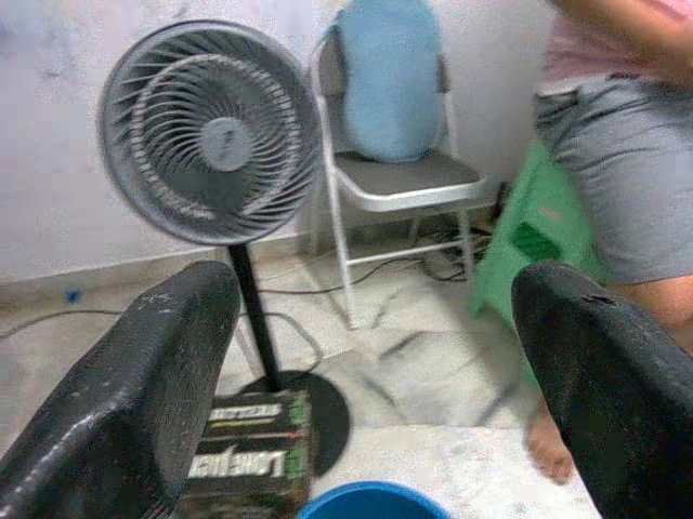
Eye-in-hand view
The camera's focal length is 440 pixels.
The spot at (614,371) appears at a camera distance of 7 cm.
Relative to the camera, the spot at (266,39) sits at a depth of 51 cm.
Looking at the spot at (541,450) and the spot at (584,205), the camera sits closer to the spot at (584,205).
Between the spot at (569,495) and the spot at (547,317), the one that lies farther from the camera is the spot at (569,495).
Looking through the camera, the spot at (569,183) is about 91 cm away.
